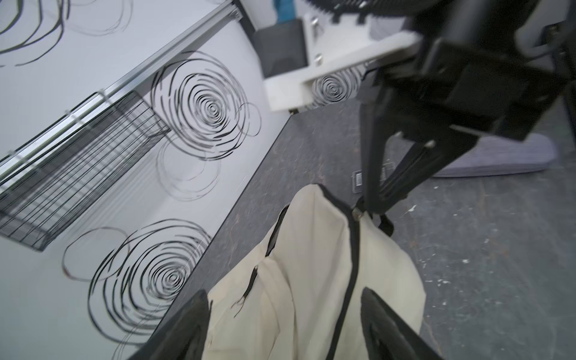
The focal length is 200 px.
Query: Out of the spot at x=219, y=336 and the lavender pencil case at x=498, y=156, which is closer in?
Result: the lavender pencil case at x=498, y=156
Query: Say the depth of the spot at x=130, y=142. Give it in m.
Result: approx. 0.510 m
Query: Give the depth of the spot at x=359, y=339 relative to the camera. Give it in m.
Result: approx. 0.185 m
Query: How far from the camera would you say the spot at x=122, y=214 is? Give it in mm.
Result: approx. 514 mm
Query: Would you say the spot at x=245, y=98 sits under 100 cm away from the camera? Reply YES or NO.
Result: YES
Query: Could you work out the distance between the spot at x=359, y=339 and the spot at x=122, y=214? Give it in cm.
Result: approx. 59.0 cm
